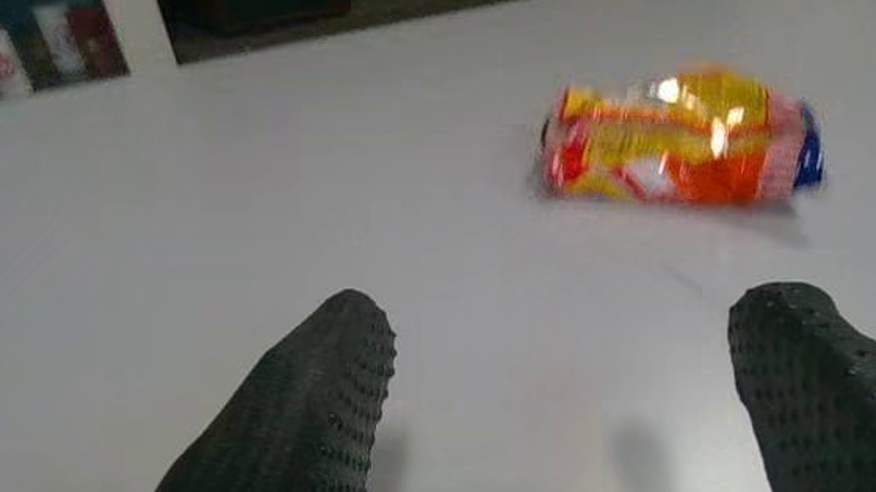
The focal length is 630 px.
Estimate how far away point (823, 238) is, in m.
0.250
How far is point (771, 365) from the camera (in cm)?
8.8
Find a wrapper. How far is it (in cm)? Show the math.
Pixel: (705, 137)
Edge pixels: (542, 136), (818, 136)
Span in pixels = 818 - 542 = 276 px
True span: about 12.0 cm
Distance = focal length * true span / span in pixels = 630 * 12.0 / 276 = 27.4 cm
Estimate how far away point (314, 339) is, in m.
0.082
